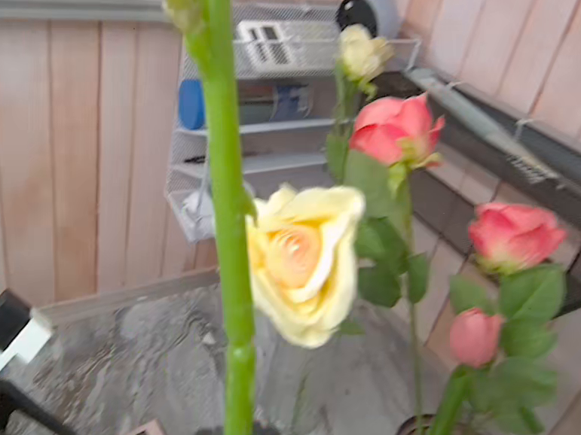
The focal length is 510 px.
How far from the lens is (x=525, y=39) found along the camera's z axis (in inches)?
28.59

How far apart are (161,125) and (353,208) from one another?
21.18 inches

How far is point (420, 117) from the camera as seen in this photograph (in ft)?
1.43

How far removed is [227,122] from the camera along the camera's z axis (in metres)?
0.07

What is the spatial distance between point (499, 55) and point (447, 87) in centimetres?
8.2

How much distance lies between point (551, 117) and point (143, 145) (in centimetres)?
57.2

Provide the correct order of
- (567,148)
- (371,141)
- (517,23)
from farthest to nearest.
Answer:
1. (517,23)
2. (567,148)
3. (371,141)

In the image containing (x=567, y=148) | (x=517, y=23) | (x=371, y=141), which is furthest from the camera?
(x=517, y=23)

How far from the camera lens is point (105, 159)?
709 mm

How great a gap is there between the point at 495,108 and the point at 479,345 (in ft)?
1.25

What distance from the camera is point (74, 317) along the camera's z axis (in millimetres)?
766

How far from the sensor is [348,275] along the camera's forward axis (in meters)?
0.25

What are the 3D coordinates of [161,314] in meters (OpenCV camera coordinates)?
(-0.205, 0.138, 0.790)

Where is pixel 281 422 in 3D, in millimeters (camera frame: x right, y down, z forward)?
(-17, 246, 690)

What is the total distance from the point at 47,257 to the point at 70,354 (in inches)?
5.54

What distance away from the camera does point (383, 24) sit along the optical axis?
0.75 metres

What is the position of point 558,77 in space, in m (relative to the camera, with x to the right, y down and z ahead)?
(0.352, -0.177, 0.697)

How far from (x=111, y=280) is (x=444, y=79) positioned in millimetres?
622

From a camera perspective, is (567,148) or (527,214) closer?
(527,214)

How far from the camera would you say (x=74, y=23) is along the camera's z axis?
1.916 ft

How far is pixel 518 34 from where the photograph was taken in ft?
2.40

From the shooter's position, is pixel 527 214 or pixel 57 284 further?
pixel 57 284
